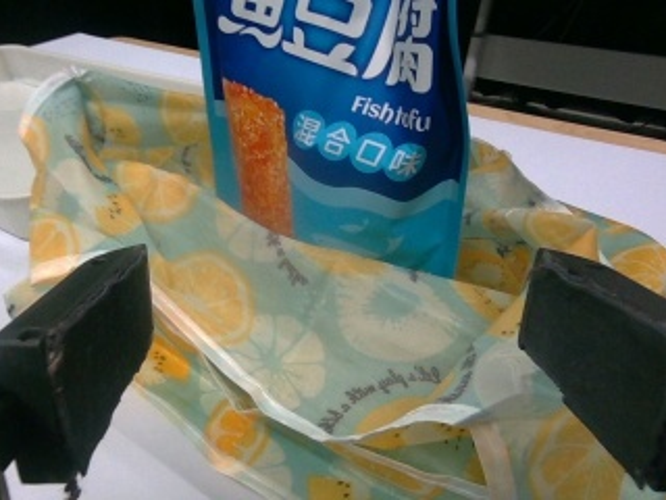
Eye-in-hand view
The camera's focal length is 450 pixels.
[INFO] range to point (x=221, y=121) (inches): 9
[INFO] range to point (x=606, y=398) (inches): 3
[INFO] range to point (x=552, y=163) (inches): 15
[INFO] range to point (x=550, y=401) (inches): 5
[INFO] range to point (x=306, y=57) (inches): 7
